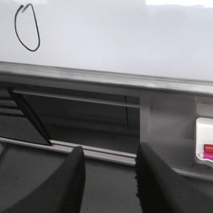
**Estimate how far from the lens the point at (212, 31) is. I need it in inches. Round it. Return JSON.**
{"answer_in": 11}

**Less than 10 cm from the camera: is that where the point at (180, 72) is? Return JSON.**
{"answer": false}

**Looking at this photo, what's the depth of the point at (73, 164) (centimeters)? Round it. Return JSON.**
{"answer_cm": 9}

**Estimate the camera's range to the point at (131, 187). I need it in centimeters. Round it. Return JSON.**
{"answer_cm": 104}

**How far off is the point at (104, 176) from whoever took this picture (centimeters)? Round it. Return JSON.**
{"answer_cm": 109}

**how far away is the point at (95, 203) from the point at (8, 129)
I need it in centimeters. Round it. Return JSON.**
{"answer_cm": 56}

